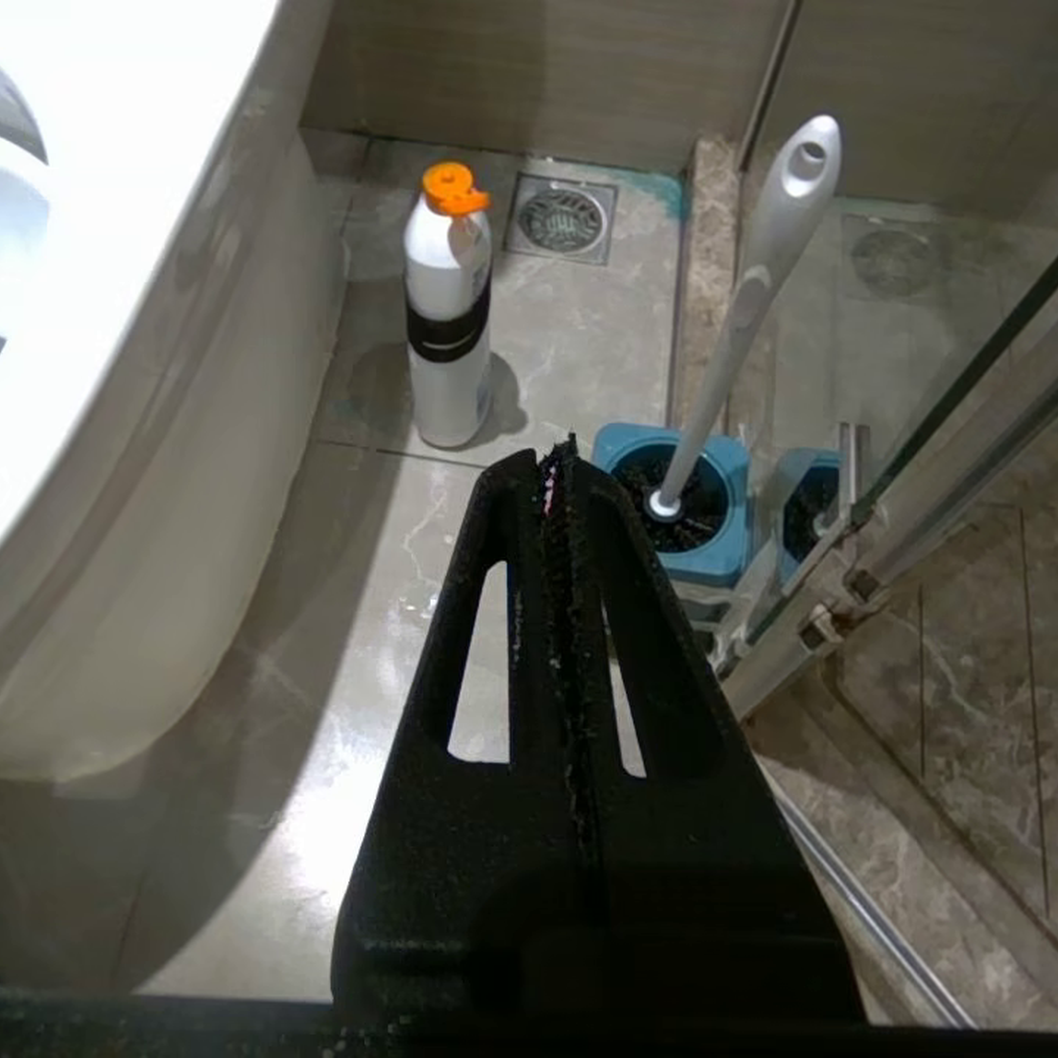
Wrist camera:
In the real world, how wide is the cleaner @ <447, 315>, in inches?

about 2 in

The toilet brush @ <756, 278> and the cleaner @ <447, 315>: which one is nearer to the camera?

the toilet brush

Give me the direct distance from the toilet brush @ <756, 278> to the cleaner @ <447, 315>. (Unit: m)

about 0.28 m

